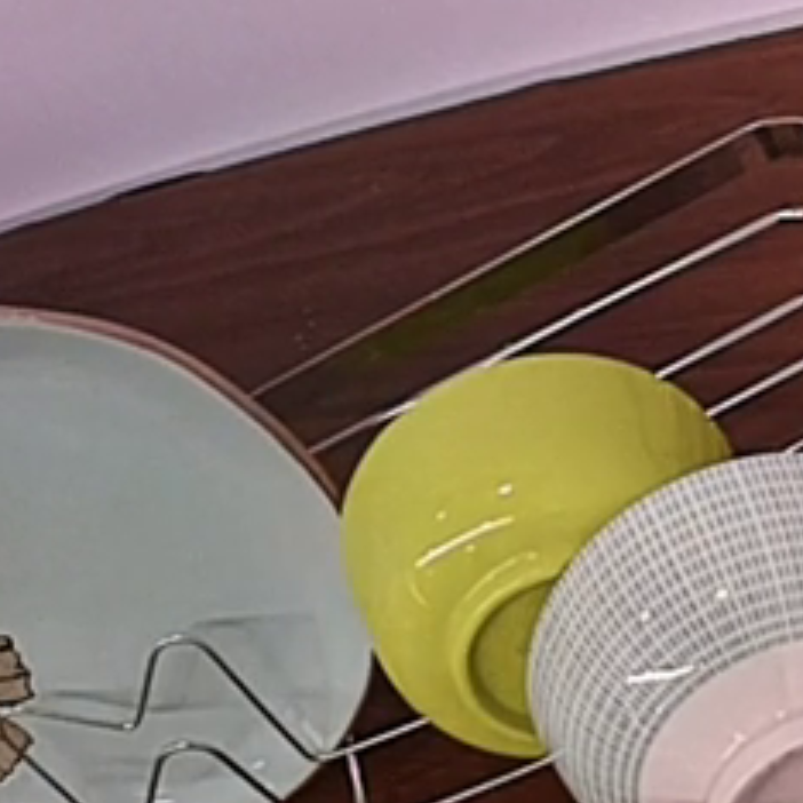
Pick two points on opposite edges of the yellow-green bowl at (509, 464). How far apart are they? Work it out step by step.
Physical size ≈ 9.8 cm
Edges: (399, 689), (606, 361)
Size in pixels = √((606 - 399)² + (689 - 361)²) = 388 px
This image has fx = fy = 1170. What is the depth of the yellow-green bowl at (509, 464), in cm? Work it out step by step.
Distance = focal length × physical size / size in pixels = 1170 × 9.8 / 388 = 29.6 cm
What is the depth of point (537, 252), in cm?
46.3
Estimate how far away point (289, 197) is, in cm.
61.6
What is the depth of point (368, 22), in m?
0.609
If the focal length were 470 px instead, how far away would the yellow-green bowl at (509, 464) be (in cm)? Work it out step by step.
Distance = focal length × physical size / size in pixels = 470 × 9.8 / 388 = 11.9 cm
